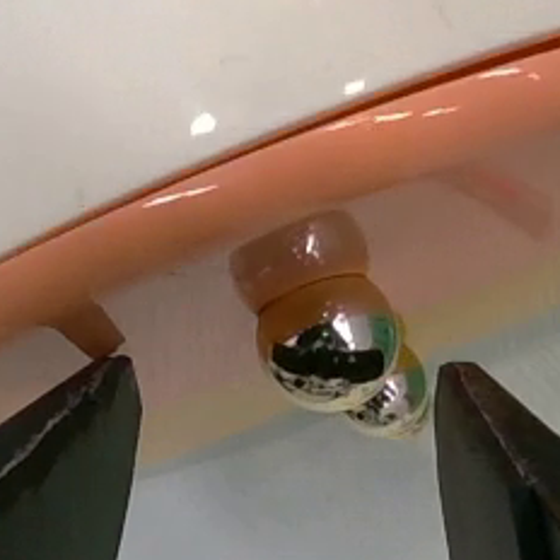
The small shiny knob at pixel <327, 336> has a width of 2.1 cm.
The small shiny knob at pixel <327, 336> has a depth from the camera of 14.4 cm.
